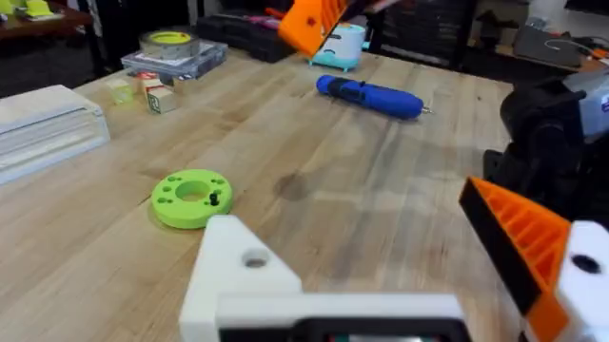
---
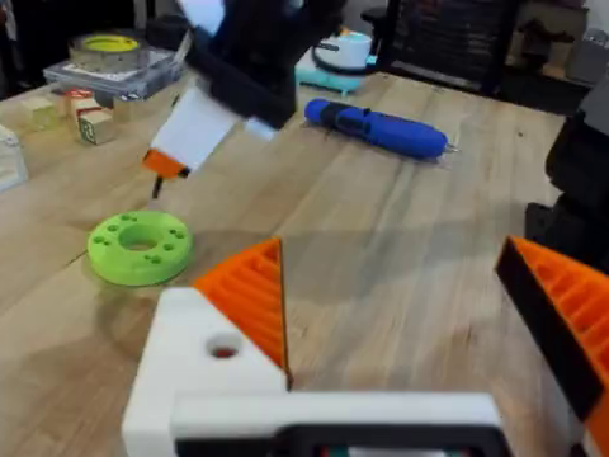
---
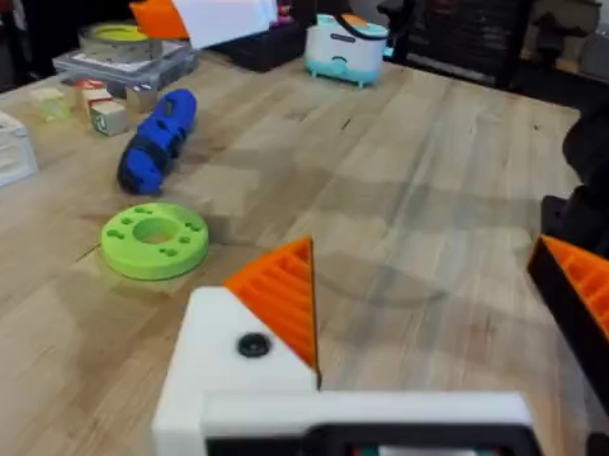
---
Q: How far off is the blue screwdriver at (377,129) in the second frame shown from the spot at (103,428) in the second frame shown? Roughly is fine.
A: Taking depth into account, the spot at (103,428) in the second frame shown and the blue screwdriver at (377,129) in the second frame shown are 50 centimeters apart.
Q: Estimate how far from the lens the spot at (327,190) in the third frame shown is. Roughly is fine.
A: The distance between the lens and the spot at (327,190) in the third frame shown is 53 centimeters.
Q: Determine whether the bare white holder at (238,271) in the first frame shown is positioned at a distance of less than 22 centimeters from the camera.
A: yep
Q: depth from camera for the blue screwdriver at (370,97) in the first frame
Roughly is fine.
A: The distance from the camera to the blue screwdriver at (370,97) in the first frame is 64 centimeters.
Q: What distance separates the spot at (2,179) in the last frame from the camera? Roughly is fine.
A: From the lens, the spot at (2,179) in the last frame is about 46 centimeters away.
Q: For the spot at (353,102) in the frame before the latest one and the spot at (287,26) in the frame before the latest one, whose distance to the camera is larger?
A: Depth comparison of the spot at (353,102) in the frame before the latest one and the spot at (287,26) in the frame before the latest one: the farther is the spot at (353,102) in the frame before the latest one.
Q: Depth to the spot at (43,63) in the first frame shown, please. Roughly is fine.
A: The distance between the lens and the spot at (43,63) in the first frame shown is 272 centimeters.
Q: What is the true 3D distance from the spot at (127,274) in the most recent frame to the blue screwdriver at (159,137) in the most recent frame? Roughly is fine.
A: Taking depth into account, the spot at (127,274) in the most recent frame and the blue screwdriver at (159,137) in the most recent frame are 18 centimeters apart.
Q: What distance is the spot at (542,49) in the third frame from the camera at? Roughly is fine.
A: Seen from the camera, the spot at (542,49) in the third frame lies at a depth of 172 centimeters.
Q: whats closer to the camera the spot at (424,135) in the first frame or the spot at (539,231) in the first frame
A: Of the spot at (424,135) in the first frame and the spot at (539,231) in the first frame, the shallower in depth is the spot at (539,231) in the first frame.
